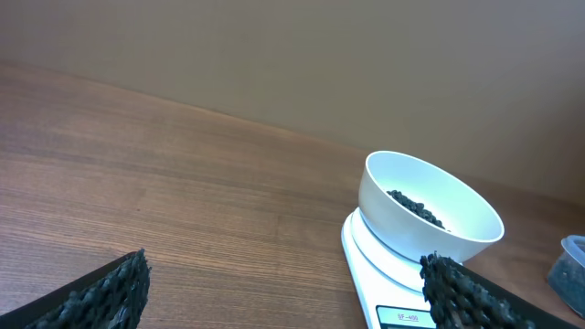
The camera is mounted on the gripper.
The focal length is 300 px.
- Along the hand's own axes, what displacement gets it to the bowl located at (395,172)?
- You'd move 5.7 inches right, 4.8 inches down and 12.0 inches forward.
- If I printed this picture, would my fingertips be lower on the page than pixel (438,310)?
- No.
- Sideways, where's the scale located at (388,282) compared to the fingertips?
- 3.9 inches right, more or less.
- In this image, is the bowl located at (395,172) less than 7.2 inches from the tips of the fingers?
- No
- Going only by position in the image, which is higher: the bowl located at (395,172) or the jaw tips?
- The bowl located at (395,172) is higher in the image.
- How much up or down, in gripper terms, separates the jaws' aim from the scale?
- Estimate: 6.9 inches down.
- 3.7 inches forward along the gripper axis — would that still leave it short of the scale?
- Yes
